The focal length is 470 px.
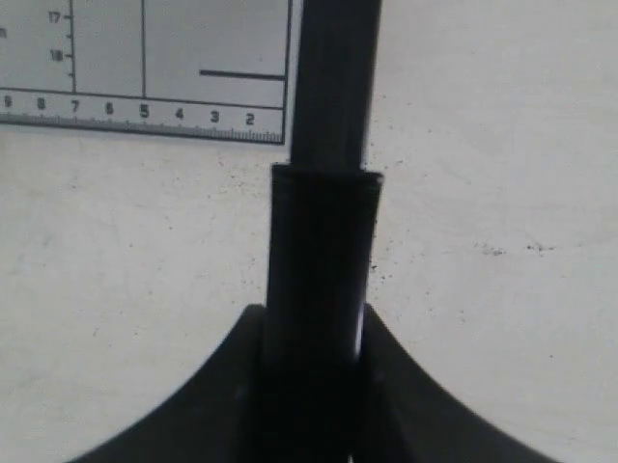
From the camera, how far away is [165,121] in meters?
0.130

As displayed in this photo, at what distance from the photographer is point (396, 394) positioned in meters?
0.076

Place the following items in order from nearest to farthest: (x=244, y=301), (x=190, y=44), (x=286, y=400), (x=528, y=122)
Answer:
(x=286, y=400) < (x=190, y=44) < (x=528, y=122) < (x=244, y=301)

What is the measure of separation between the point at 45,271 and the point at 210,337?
6.9 cm

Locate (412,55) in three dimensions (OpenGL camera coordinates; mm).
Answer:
(34, 50, -154)

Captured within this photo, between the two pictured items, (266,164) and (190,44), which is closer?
(190,44)

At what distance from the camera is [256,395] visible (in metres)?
0.078

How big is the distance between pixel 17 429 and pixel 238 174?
15.2 centimetres

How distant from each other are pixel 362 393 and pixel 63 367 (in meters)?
0.163

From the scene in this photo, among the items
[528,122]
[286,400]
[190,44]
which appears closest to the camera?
[286,400]

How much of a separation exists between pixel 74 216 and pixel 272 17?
111 mm

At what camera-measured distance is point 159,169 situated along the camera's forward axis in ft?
0.564

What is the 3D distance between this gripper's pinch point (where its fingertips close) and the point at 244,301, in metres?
0.065

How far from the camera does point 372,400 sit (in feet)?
0.251

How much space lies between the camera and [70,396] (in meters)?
0.200

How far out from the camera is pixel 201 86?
126 mm

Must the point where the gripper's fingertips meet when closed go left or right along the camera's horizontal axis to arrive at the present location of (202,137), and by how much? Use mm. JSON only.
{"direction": "left", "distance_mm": 28}

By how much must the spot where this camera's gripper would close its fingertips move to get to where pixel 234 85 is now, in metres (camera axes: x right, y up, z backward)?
(-0.019, 0.065, -0.005)

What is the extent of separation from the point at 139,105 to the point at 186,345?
101 mm

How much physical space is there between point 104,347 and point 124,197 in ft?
0.209

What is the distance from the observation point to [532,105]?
15.4 cm

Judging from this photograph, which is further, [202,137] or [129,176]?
[129,176]

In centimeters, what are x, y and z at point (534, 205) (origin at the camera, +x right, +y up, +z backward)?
(7.6, 0.2, -16.1)

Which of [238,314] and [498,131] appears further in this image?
[238,314]

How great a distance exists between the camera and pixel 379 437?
66 mm

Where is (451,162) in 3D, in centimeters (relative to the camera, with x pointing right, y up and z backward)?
(4.9, 1.6, -16.1)

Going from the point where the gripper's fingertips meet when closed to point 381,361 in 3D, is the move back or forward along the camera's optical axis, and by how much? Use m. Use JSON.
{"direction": "back", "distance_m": 0.033}
